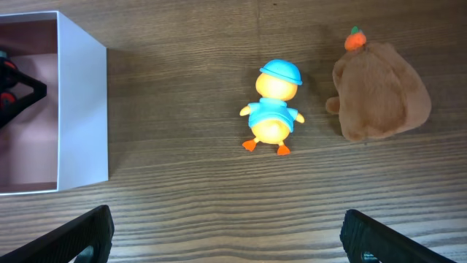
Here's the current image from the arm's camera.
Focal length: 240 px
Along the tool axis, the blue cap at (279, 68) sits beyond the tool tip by 8.3 inches.
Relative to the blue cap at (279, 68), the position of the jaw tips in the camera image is lower.
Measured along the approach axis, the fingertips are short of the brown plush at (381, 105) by 6.3 inches.
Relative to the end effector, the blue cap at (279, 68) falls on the right.
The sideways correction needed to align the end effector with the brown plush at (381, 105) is 6.1 inches right.
